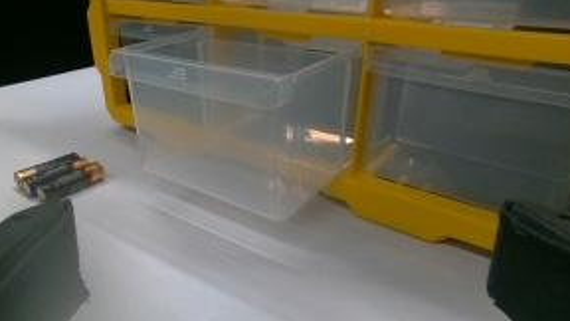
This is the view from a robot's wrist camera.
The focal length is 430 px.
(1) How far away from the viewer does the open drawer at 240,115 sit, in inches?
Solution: 8.5 inches
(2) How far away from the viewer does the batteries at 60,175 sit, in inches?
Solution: 12.2 inches
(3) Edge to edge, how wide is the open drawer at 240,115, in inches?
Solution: 5.2 inches
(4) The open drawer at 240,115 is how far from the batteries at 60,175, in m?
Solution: 0.162 meters
